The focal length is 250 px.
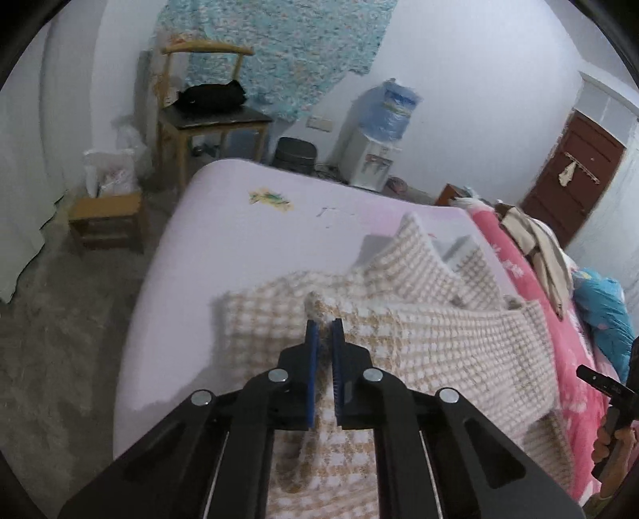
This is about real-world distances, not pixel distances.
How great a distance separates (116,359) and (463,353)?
0.761 metres

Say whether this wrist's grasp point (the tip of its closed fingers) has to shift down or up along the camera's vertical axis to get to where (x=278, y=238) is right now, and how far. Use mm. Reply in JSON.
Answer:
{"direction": "up", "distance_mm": 70}

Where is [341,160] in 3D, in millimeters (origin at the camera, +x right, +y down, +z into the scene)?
(151, -728, 1544)

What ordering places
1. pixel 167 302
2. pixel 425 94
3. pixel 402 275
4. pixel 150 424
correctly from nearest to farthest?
1. pixel 150 424
2. pixel 167 302
3. pixel 402 275
4. pixel 425 94

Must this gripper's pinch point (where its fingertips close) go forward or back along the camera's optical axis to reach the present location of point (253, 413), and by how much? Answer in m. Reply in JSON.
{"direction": "back", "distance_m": 0.071}

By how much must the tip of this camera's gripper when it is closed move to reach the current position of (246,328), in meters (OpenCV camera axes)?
(-0.052, 0.009, 0.038)

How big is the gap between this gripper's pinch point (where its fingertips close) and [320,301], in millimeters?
53

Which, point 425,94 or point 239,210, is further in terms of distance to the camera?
point 425,94

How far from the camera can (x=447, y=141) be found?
4.670 ft

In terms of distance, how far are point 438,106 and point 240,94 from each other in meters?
1.243

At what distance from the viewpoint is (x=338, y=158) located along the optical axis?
1549 millimetres

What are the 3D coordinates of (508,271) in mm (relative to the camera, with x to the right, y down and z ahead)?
(403, 6, 412)

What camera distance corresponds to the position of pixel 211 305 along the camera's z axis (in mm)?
194

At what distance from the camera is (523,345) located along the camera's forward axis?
9.19 inches

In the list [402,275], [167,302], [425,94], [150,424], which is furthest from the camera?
[425,94]

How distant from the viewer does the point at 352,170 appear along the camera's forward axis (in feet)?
4.748

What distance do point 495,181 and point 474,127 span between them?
2.139 feet

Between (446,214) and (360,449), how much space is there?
49.2cm

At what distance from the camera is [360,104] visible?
4.144 ft

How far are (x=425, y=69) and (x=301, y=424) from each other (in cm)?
173.7

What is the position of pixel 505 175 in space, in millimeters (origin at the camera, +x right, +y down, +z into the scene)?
(1731, -873, 1686)

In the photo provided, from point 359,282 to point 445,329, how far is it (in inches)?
3.94

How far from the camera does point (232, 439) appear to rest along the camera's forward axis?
49 millimetres

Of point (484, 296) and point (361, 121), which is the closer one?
point (484, 296)

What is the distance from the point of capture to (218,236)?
247 mm

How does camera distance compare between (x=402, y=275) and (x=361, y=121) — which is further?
(x=361, y=121)

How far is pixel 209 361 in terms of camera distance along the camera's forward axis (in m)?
0.162
